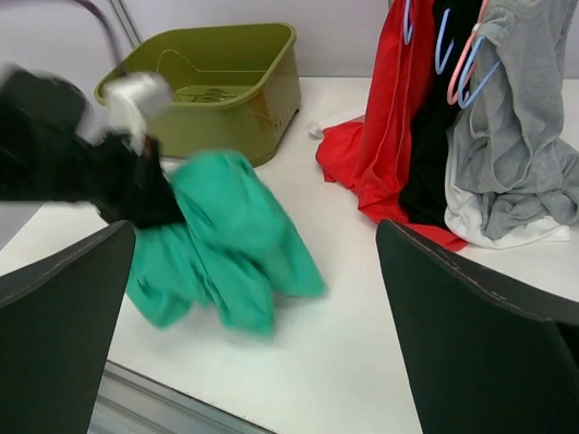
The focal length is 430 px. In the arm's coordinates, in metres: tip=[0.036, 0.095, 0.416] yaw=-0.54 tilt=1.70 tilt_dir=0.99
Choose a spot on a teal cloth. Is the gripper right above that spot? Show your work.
Teal cloth: pixel (240, 253)
Spot straight below the gripper: below the picture
Offset right in the picture ≈ -0.089 m
Offset up in the picture ≈ 0.194 m
Picture right, in the arm's axes = (cos(yaw), sin(yaw)) = (cos(-0.54), sin(-0.54)) = (0.858, -0.514)
Picture up, in the arm's axes = (-sin(yaw), cos(yaw)) = (0.514, 0.858)
Move = offset right * picture right + offset up * picture up = -0.089 * (0.858, -0.514) + 0.194 * (0.514, 0.858) = (0.023, 0.212) m
Goal = tip + move = (0.036, 0.095) + (0.023, 0.212) = (0.059, 0.307) m
Length of the move = sqrt(0.023^2 + 0.212^2) = 0.213 m
Lined up (within 0.02 m)? 0.213 >= 0.02, so no
